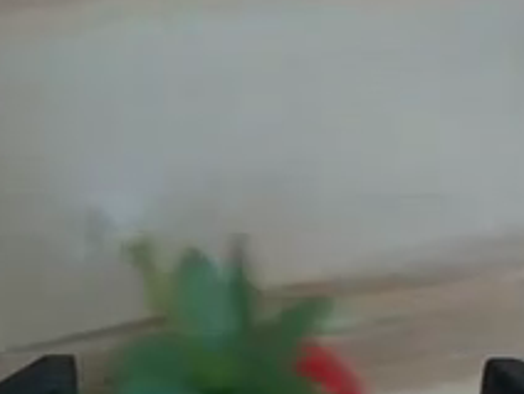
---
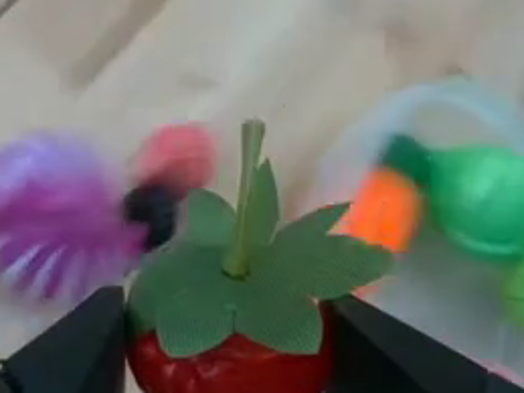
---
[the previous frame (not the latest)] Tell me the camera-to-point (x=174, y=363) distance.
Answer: 11.8 cm
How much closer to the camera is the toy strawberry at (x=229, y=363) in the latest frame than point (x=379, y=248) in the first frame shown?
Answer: 4.5 cm
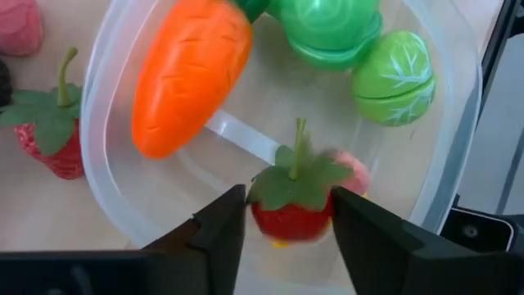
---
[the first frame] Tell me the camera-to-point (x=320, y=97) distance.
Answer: 13.0 cm
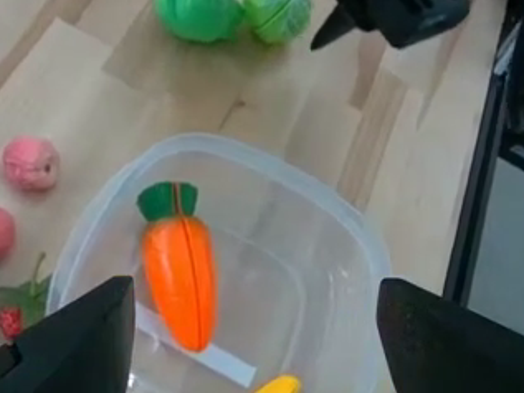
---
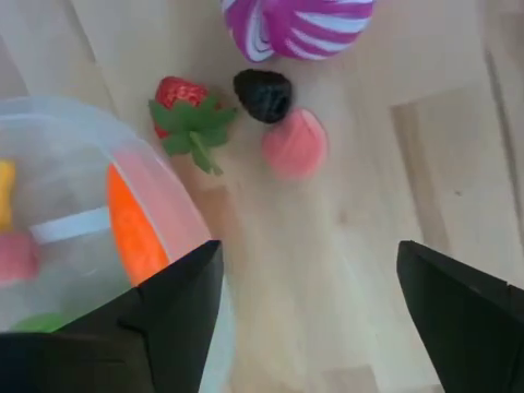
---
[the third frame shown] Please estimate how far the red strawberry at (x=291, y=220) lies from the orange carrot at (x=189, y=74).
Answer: 6.5 cm
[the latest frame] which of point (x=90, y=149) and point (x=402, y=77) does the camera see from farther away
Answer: Point (x=90, y=149)
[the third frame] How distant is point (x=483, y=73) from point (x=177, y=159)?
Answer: 26.0 cm
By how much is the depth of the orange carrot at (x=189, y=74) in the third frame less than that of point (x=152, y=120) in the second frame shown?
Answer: 17.1 cm
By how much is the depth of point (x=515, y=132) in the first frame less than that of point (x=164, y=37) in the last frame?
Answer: 3.1 cm
